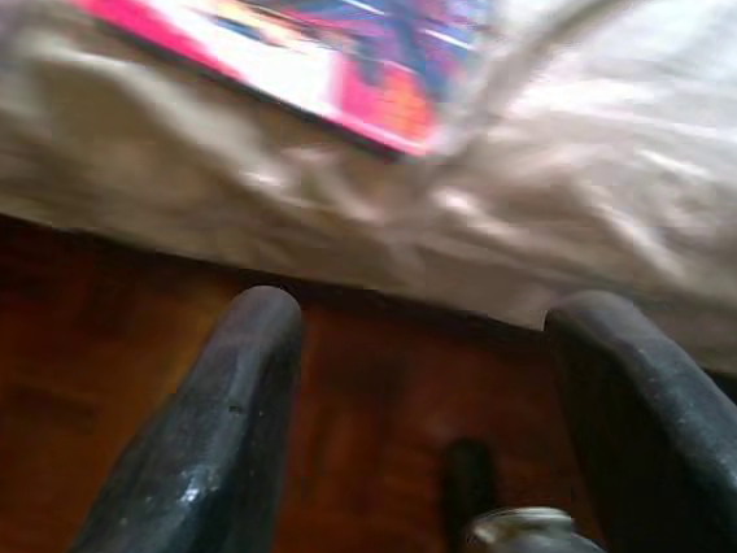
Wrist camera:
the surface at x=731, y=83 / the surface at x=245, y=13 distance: 29 centimeters.
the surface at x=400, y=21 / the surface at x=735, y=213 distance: 22 centimeters.
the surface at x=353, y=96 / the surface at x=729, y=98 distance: 22 centimeters.
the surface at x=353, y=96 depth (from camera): 29 centimeters.
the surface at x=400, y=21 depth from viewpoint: 30 centimeters.
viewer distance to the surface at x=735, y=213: 29 centimeters.
